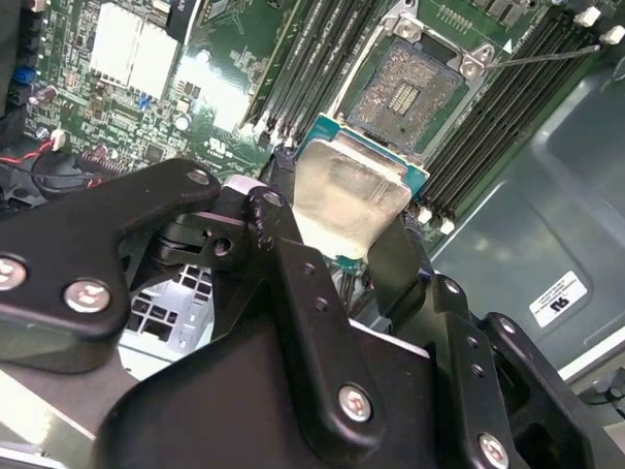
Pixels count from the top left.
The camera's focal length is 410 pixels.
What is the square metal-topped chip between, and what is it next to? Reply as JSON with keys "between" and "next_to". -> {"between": "the gripper fingers", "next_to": "the socket"}
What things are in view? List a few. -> Black gripper, processor, circuit board, socket, memory slots
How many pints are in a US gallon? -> 8 pints
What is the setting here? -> It is the inside of an open computer or server case with a green circuit board.
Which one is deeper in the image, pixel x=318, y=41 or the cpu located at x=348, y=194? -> pixel x=318, y=41
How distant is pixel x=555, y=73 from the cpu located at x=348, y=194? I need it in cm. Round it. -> 19
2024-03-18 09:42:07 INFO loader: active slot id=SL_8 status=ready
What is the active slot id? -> The active slot id is SL_8.
